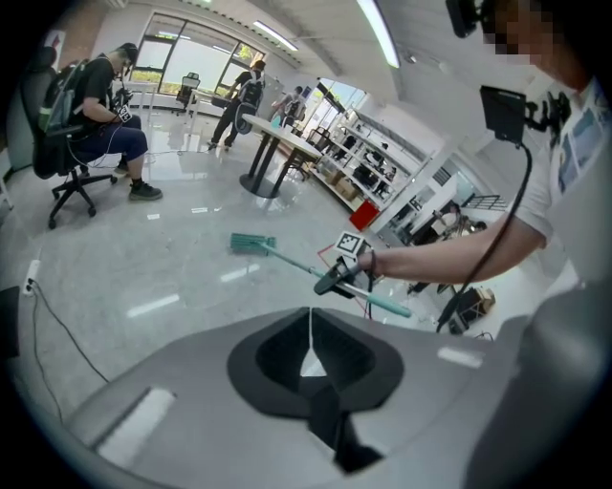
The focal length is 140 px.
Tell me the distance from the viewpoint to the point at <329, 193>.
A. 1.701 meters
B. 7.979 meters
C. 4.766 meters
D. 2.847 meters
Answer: D.
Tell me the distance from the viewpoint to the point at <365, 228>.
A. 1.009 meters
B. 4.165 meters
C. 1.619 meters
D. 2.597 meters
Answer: D.
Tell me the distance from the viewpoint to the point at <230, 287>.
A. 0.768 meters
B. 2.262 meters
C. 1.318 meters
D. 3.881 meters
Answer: A.
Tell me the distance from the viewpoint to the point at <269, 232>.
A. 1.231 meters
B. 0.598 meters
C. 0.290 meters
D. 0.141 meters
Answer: A.
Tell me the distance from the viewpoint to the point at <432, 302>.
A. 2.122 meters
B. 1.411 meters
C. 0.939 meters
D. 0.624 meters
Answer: A.
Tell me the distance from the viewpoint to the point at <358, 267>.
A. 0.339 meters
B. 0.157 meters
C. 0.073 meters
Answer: A.
